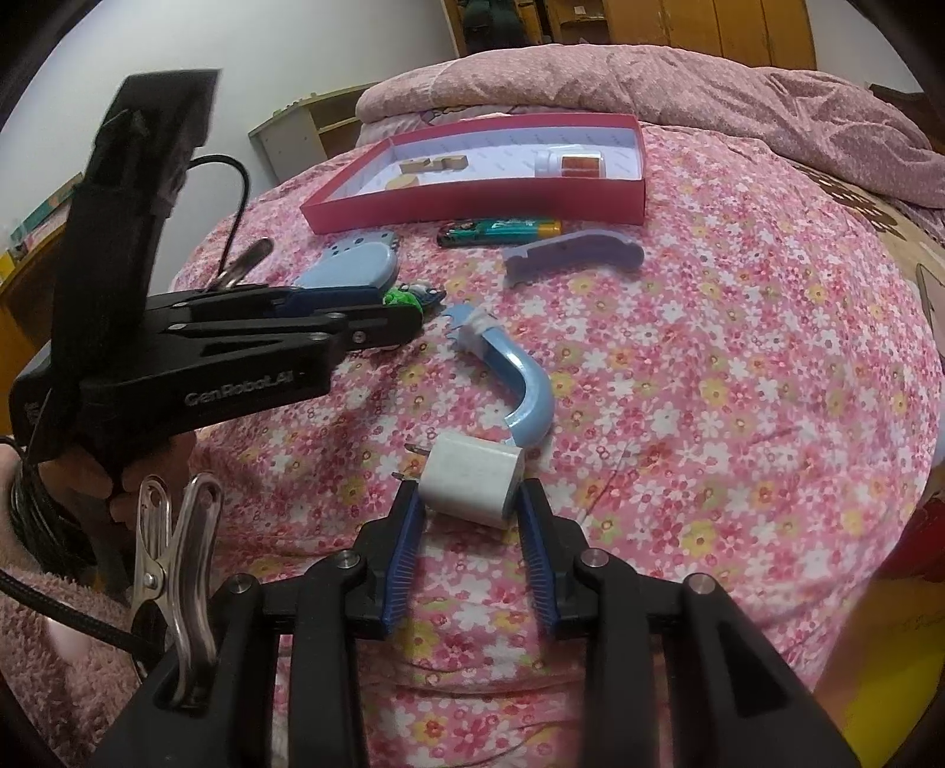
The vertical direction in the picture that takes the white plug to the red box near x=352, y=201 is up.
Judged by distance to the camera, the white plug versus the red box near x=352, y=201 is closer.
